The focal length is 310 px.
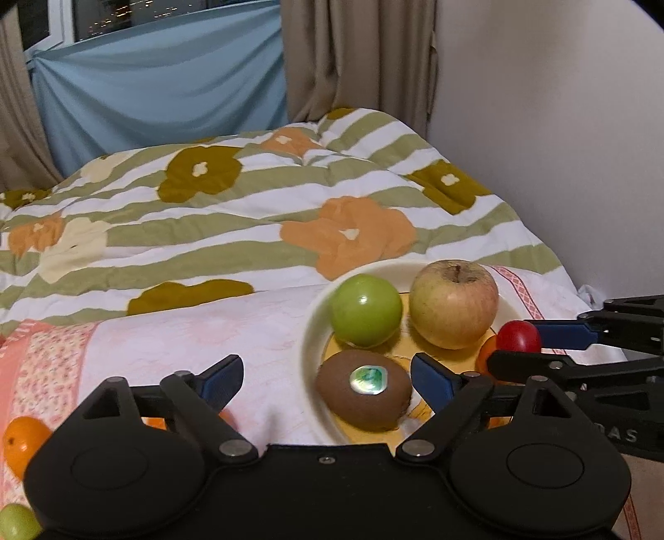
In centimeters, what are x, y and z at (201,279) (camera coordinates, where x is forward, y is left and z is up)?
(55.1, 23.7, 1.8)

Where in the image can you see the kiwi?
(364,389)

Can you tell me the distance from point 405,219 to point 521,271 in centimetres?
37.2

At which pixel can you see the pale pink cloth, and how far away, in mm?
(187, 332), 255 mm

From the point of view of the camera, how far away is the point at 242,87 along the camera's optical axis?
1.09 metres

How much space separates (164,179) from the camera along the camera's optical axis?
0.77 metres

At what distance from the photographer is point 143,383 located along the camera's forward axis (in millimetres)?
218

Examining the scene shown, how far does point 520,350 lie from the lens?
149mm

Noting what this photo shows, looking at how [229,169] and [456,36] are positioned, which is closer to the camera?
[229,169]

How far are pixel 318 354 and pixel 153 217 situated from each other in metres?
0.64

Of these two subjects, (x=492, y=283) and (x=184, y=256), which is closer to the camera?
(x=492, y=283)

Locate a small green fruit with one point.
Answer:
(17, 524)

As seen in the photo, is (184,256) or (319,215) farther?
(319,215)

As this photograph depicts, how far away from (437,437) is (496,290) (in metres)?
0.19

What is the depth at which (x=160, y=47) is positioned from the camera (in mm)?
837

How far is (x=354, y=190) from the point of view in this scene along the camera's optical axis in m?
0.72

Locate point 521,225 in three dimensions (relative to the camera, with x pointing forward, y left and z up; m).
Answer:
(0.606, -0.447, 0.148)

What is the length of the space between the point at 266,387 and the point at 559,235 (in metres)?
0.95

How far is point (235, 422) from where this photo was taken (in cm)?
20.4

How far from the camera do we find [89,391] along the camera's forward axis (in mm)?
205
